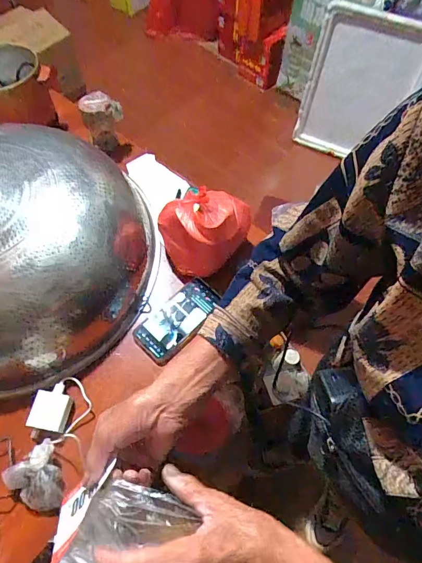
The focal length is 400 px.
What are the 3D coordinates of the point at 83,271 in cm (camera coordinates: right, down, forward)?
(-21.1, -1.6, 65.9)

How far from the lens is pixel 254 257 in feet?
2.565

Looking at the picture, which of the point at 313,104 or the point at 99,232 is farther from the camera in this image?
the point at 313,104

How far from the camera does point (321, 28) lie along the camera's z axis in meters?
1.743

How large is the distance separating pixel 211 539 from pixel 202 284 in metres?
0.509

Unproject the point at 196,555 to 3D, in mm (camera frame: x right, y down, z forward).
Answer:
(-10, 195, 285)

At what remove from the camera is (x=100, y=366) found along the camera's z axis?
69.4 cm

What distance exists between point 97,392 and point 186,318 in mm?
199

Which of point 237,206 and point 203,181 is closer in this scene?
point 237,206

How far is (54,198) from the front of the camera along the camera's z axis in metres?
0.728

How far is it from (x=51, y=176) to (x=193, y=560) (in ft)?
2.060

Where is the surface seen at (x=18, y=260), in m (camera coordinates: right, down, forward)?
(-0.294, -0.032, 0.611)

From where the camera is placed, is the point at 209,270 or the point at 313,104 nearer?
the point at 209,270

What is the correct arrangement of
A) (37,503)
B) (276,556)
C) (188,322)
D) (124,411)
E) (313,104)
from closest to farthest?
(276,556)
(124,411)
(37,503)
(188,322)
(313,104)

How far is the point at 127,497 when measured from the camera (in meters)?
0.340

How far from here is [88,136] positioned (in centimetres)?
94.9

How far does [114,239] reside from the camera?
73.6 cm

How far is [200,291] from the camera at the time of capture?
0.765 metres

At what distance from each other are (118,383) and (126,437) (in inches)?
12.71

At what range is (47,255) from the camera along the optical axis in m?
0.622

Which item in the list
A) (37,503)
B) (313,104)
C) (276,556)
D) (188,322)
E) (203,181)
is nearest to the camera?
(276,556)

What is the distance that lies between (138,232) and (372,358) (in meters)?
0.576

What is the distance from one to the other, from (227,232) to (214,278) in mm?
106
